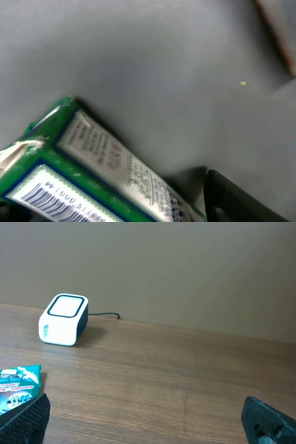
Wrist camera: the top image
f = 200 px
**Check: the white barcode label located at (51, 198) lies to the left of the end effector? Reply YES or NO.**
YES

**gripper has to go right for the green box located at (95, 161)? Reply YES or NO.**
NO

